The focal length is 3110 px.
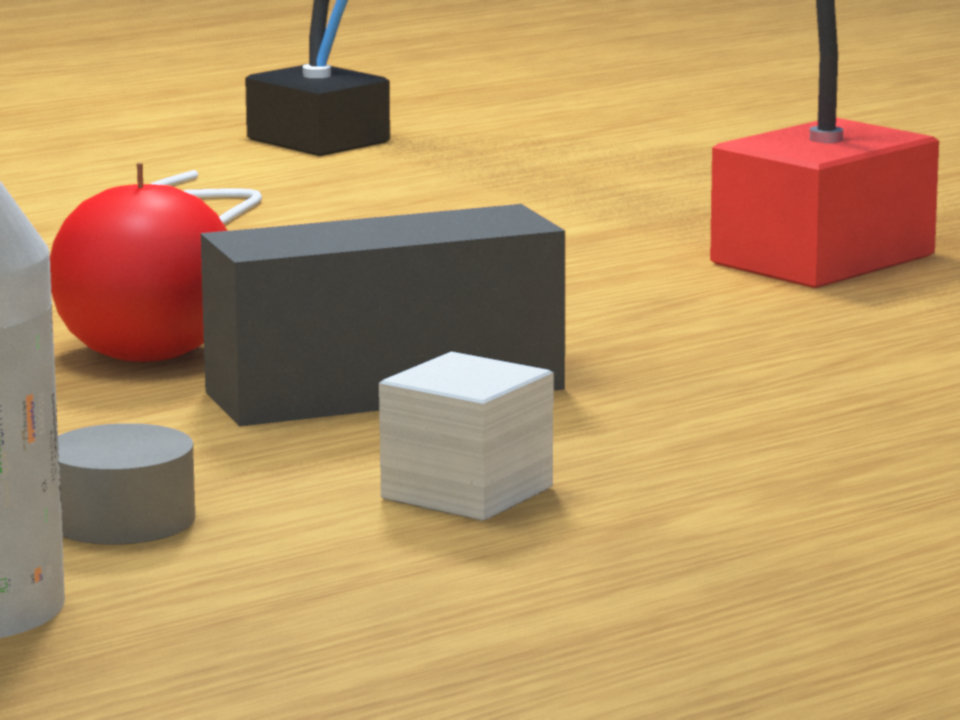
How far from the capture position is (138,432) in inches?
43.43

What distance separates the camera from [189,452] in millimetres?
1083

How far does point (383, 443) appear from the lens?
3.639 ft

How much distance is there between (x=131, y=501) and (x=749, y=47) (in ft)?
3.12

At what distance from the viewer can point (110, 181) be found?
1.60 meters

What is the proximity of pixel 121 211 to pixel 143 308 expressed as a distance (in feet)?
0.14

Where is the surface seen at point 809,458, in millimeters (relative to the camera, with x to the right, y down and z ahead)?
(123, 37, 1159)

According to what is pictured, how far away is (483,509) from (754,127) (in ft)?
2.19

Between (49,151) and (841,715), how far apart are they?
84.1 centimetres

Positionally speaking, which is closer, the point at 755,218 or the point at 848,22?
the point at 755,218

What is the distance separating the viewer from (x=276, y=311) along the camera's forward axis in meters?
1.19

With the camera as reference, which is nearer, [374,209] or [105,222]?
[105,222]

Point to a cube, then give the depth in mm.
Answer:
(466, 435), 1087 mm

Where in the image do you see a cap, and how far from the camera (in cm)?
[125,483], 106.6 cm

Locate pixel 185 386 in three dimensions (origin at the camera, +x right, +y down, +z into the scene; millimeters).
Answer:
(-118, 11, 1251)

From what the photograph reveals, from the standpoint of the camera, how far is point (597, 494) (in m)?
1.12

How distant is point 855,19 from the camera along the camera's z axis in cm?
203.1

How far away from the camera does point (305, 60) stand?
190.5cm

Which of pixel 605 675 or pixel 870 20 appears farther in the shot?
pixel 870 20
